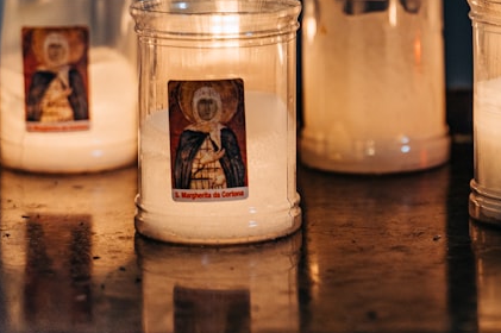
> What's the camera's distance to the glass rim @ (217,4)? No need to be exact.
974 mm
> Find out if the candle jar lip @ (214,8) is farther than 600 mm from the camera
Yep
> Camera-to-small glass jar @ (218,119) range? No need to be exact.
925 mm
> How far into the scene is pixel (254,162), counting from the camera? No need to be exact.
932 mm
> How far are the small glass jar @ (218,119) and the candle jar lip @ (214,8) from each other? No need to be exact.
65 mm
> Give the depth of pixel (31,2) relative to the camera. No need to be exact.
1036 mm
